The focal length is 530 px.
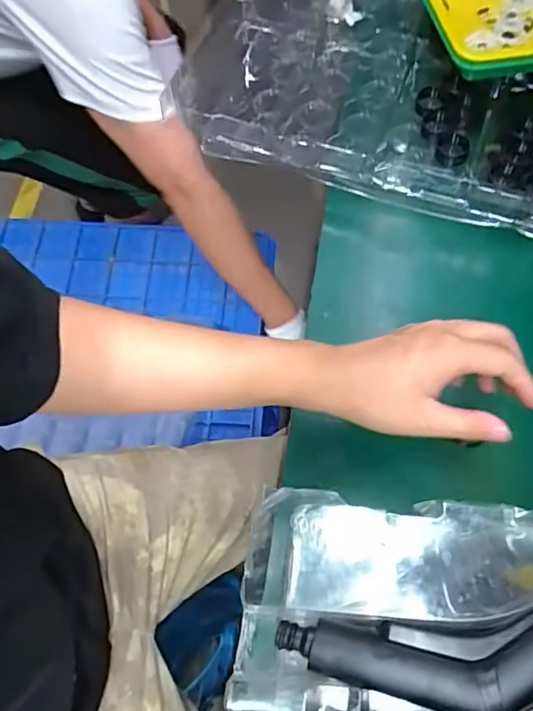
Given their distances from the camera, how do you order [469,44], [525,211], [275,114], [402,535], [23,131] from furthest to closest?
[23,131] > [275,114] > [469,44] > [525,211] > [402,535]

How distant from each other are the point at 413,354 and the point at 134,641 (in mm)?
368

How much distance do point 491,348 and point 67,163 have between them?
0.784 metres

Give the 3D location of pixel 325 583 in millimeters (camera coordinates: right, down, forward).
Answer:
(36, 137, 301)

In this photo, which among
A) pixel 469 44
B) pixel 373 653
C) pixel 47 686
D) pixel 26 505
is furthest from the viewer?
pixel 469 44

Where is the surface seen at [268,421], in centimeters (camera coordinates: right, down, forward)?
(0.8, 10.9, 82.5)

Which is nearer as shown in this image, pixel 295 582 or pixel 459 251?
pixel 295 582

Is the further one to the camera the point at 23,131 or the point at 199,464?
the point at 23,131

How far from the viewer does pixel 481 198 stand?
49.4 cm

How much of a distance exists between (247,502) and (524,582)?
33.3 centimetres

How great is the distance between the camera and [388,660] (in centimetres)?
27.4

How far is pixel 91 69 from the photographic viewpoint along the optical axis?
2.228 ft

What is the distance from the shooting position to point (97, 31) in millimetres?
652

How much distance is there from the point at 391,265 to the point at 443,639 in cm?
35.8

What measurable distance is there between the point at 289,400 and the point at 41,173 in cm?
77.8

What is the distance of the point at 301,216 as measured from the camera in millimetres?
1053

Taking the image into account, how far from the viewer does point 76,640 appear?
0.425 meters

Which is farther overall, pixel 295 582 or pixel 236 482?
pixel 236 482

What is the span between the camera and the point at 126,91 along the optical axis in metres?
0.695

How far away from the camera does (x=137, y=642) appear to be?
47.5cm

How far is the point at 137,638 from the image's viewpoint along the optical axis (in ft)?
1.563

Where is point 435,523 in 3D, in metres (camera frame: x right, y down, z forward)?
(0.103, 0.103, 0.303)

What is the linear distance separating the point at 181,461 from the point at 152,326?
10.43 inches
